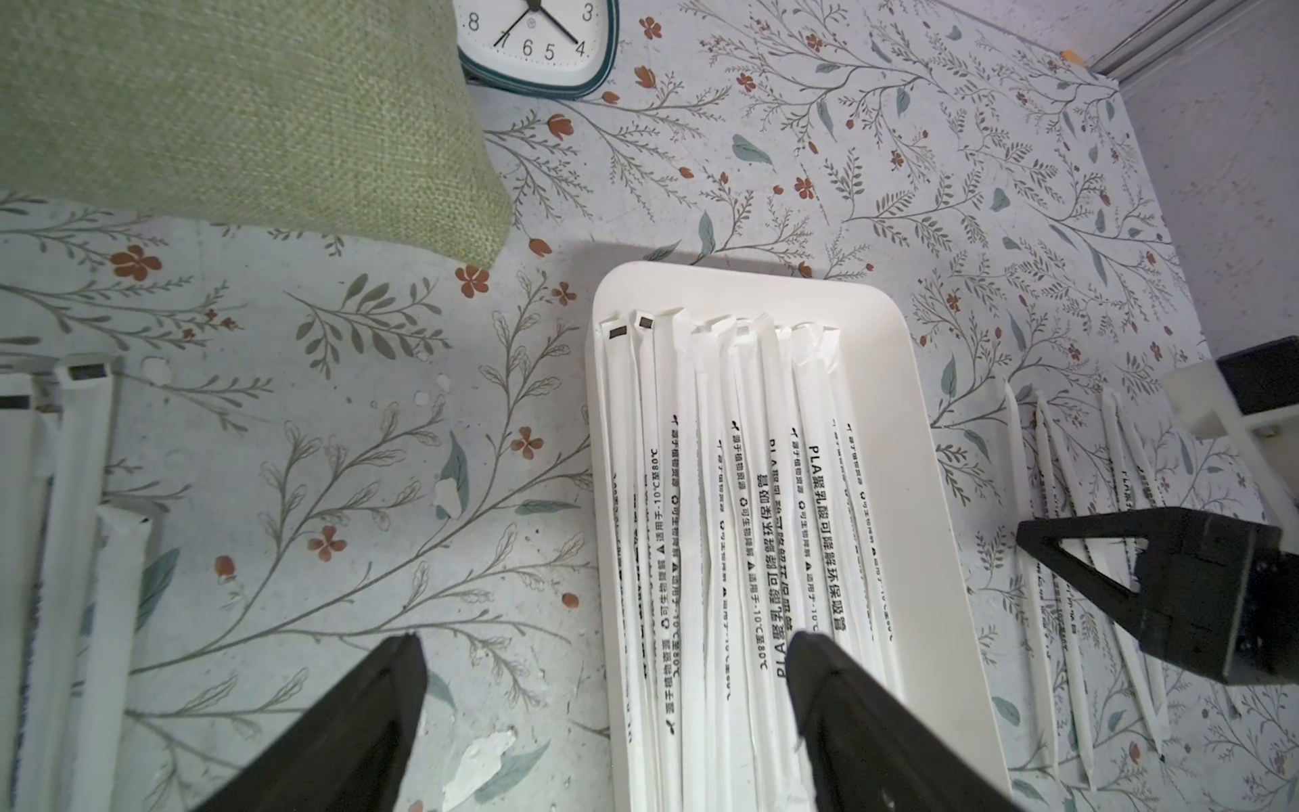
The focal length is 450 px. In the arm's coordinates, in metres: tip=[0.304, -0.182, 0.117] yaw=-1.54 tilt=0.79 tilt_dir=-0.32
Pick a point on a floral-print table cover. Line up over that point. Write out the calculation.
Floral-print table cover: at (354, 441)
Where the gripper would land: (535, 595)
Gap right in the picture ≈ -0.076 m
Gap up in the picture ≈ 0.058 m
Picture right, in the arm's axes = (cos(yaw), sin(yaw)) = (cos(-1.54), sin(-1.54)) = (0.031, -1.000)
Picture up, in the arm's axes = (-sin(yaw), cos(yaw)) = (1.000, 0.031)
Move = gap right * picture right + gap up * picture up = -0.076 * (0.031, -1.000) + 0.058 * (1.000, 0.031) = (0.056, 0.078) m
Target = tip + move = (0.304, -0.182) + (0.056, 0.078) = (0.360, -0.104) m
Distance to move = sqrt(0.056^2 + 0.078^2) = 0.096 m
Lined up to begin with (within 0.02 m)? 0.096 >= 0.02, so no
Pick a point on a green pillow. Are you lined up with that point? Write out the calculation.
Green pillow: at (291, 114)
Where the gripper would land: (535, 595)
Gap right in the picture ≈ -0.086 m
Gap up in the picture ≈ 0.130 m
Picture right, in the arm's axes = (cos(yaw), sin(yaw)) = (cos(-1.54), sin(-1.54)) = (0.031, -1.000)
Picture up, in the arm's axes = (-sin(yaw), cos(yaw)) = (1.000, 0.031)
Move = gap right * picture right + gap up * picture up = -0.086 * (0.031, -1.000) + 0.130 * (1.000, 0.031) = (0.127, 0.090) m
Target = tip + move = (0.304, -0.182) + (0.127, 0.090) = (0.431, -0.092) m
Distance to move = sqrt(0.127^2 + 0.090^2) = 0.156 m
Lined up (within 0.02 m)? 0.156 >= 0.02, so no
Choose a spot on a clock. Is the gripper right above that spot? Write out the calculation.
Clock: at (534, 46)
Where the gripper would land: (535, 595)
Gap right in the picture ≈ -0.014 m
Gap up in the picture ≈ 0.248 m
Picture right, in the arm's axes = (cos(yaw), sin(yaw)) = (cos(-1.54), sin(-1.54)) = (0.031, -1.000)
Picture up, in the arm's axes = (-sin(yaw), cos(yaw)) = (1.000, 0.031)
Move = gap right * picture right + gap up * picture up = -0.014 * (0.031, -1.000) + 0.248 * (1.000, 0.031) = (0.248, 0.022) m
Target = tip + move = (0.304, -0.182) + (0.248, 0.022) = (0.552, -0.160) m
Distance to move = sqrt(0.248^2 + 0.022^2) = 0.249 m
Lined up (within 0.02 m)? 0.249 >= 0.02, so no
